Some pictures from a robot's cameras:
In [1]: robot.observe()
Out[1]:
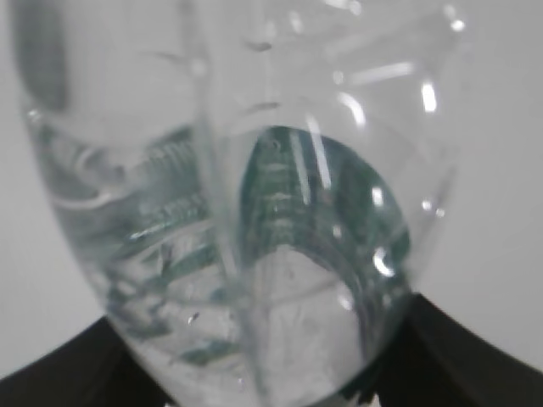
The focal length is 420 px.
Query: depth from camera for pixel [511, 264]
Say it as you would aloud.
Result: twenty-five centimetres
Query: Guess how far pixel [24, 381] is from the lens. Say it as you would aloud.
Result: six centimetres
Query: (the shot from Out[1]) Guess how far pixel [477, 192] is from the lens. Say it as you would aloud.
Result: twenty-seven centimetres
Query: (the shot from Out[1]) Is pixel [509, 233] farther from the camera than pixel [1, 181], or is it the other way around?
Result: pixel [1, 181]
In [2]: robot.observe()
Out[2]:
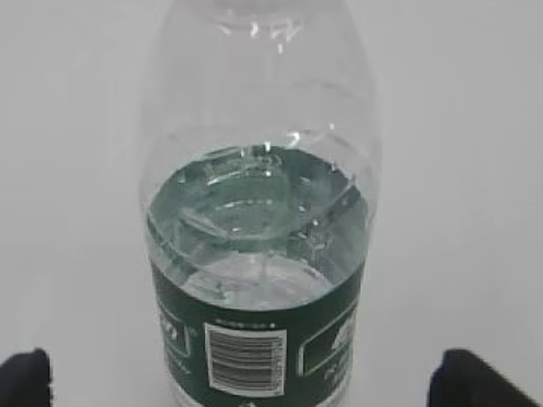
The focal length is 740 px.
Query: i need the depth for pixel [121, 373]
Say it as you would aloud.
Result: twenty-six centimetres
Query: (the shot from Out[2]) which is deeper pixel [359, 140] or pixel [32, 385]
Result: pixel [359, 140]
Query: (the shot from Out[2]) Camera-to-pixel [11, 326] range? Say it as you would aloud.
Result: twenty-seven centimetres
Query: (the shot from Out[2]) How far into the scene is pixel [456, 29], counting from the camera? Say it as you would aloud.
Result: forty-two centimetres
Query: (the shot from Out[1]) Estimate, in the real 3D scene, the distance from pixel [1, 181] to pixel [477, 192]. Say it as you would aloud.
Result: thirty-three centimetres
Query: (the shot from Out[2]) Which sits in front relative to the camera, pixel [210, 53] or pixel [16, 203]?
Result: pixel [16, 203]
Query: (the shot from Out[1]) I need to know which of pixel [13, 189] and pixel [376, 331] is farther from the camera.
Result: pixel [13, 189]
